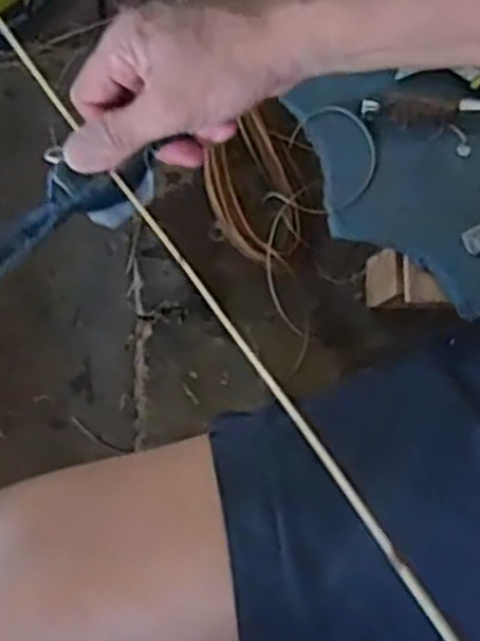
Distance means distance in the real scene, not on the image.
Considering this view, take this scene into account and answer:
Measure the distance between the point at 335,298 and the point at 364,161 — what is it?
0.668ft

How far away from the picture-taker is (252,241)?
873 millimetres

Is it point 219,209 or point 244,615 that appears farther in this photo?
point 219,209

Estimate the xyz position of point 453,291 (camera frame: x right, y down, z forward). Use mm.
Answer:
(188, -27, 736)

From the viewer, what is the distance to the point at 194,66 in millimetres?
391

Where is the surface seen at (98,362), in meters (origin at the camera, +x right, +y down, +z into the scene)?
(-0.152, 0.044, 0.877)

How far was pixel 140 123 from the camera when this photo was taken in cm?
41.5

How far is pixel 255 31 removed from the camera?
391 millimetres

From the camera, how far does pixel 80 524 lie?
15.13 inches

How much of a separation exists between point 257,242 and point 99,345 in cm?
20.3

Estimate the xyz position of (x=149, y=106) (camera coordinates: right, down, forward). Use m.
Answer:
(-0.046, -0.109, 0.409)

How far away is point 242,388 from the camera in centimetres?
88.6

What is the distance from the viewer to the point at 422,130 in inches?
28.97

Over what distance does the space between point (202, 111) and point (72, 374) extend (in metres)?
0.52

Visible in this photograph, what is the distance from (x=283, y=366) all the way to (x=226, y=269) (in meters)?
0.13

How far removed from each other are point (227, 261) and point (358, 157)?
8.73 inches

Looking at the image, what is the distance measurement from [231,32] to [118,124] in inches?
2.97

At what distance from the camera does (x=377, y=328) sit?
895 mm

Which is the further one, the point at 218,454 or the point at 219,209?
the point at 219,209

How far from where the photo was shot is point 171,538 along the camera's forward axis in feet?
1.27
